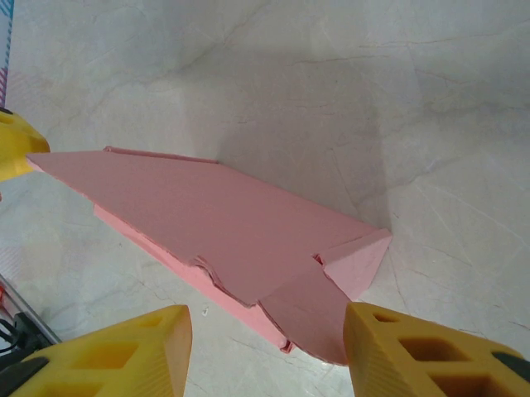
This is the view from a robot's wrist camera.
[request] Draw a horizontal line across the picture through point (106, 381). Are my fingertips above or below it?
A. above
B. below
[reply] A
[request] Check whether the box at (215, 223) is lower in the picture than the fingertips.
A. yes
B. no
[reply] B
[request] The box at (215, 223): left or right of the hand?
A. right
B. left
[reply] B
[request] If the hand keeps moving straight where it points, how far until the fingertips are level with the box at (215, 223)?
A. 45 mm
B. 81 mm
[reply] A
